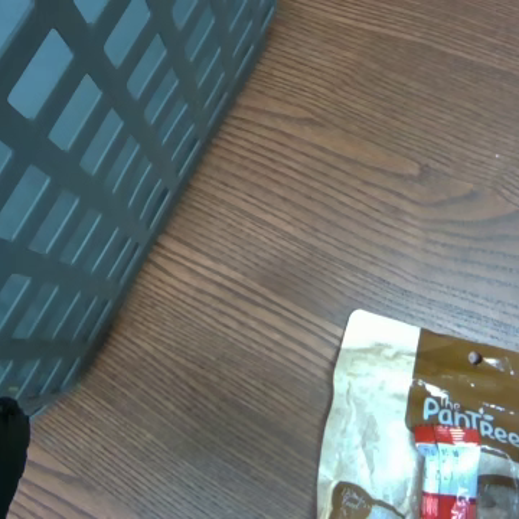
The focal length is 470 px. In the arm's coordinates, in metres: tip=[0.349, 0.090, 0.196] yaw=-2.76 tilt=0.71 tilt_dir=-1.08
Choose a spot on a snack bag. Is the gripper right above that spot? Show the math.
Snack bag: pixel (436, 391)
Going straight down, the gripper lands at: (296, 397)
Error right in the picture ≈ 0.080 m
Error up in the picture ≈ 0.004 m
Picture right, in the arm's axes = (cos(yaw), sin(yaw)) = (cos(-2.76), sin(-2.76)) = (-0.928, -0.372)
Picture up, in the arm's axes = (-sin(yaw), cos(yaw)) = (0.372, -0.928)
Move = error right × picture right + error up × picture up = 0.080 × (-0.928, -0.372) + 0.004 × (0.372, -0.928) = (-0.073, -0.033) m
Goal = tip + move = (0.349, 0.090) + (-0.073, -0.033) = (0.276, 0.057) m
Length of the move = √((-0.073)² + (-0.033)²) = 0.080 m
Lined up (within 0.02 m)? 0.080 ≥ 0.02, so no
